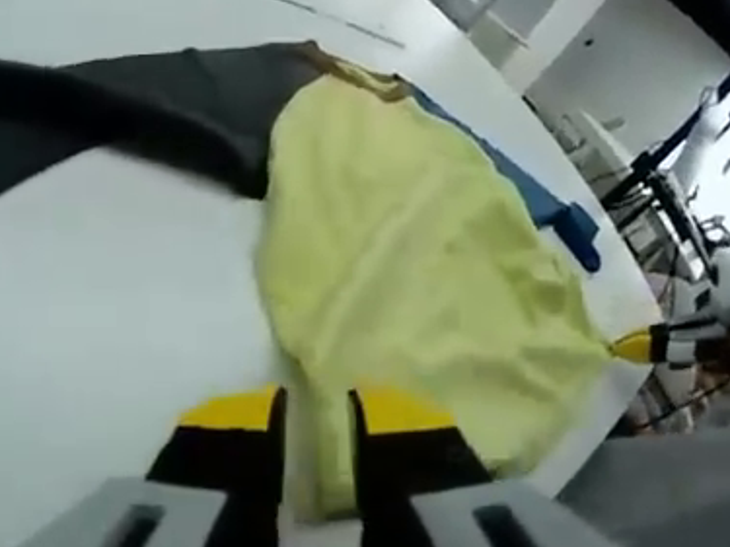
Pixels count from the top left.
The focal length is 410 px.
Kindly provide the distance between the point at x=643, y=43 and the white table @ x=22, y=363. [cm]
=> 572.1 cm
Let me check the distance from the point at x=405, y=20 to the point at x=464, y=22. [cm]
=> 216.5 cm
Please report the distance between the lens and the point at x=183, y=109. [cm]
=> 19.3 cm
Looking at this photo, what's the depth of the white table @ x=22, y=363 in cm?
=> 11.0 cm
Quick one: depth of the point at x=464, y=22 in cm?
=> 237.9 cm
Looking at this photo, is the point at x=26, y=388 or the point at x=643, y=43 farther from where the picture was taken?
=> the point at x=643, y=43
